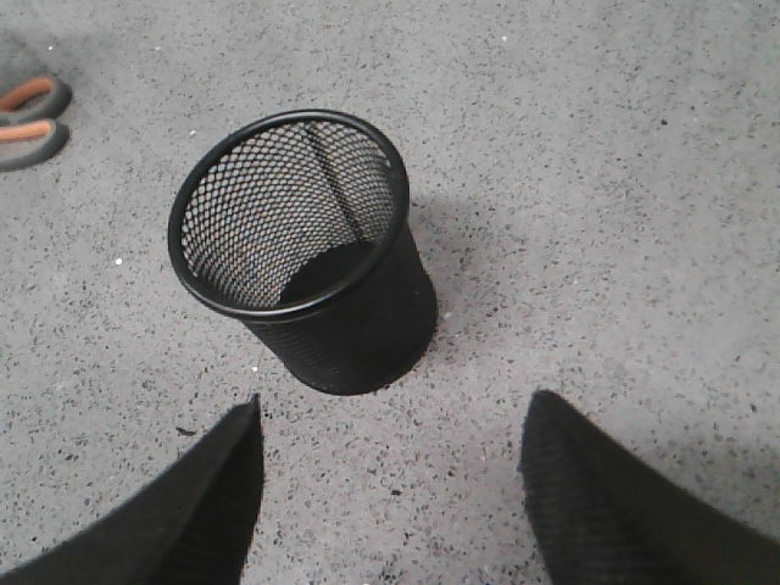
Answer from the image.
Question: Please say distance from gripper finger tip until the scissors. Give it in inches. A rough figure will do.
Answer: Straight-line range from the fingertips to the scissors: 16in.

